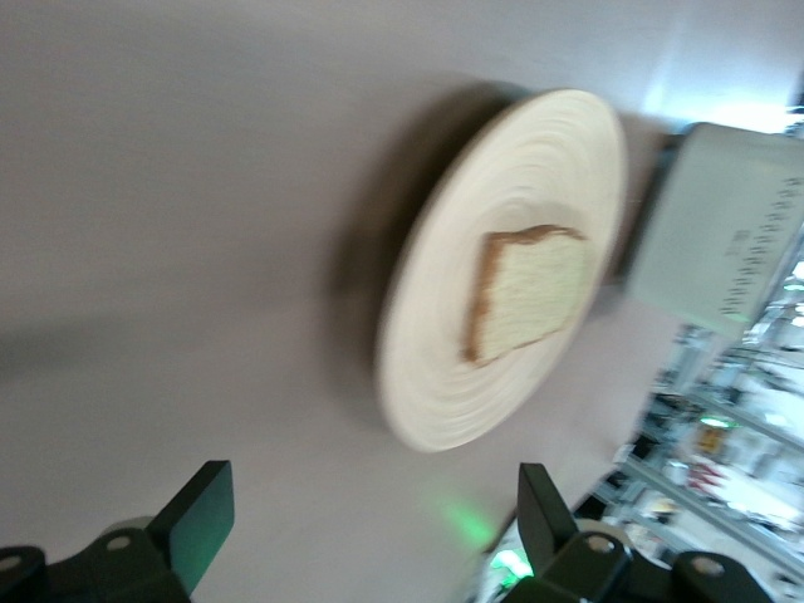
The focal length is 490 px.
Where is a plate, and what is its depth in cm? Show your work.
Pixel: (439, 377)
Edge pixels: (406, 444), (592, 95)
Span in the image = √((592 − 406)² + (444 − 95)²) = 395 px
Actual span ≈ 29.6 cm
Distance from the camera = focal length × actual span ÷ span in the image = 490 × 29.6 ÷ 395 = 36.7 cm
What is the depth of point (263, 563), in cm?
35.9
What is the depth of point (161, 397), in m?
0.240
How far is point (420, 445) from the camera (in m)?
0.398
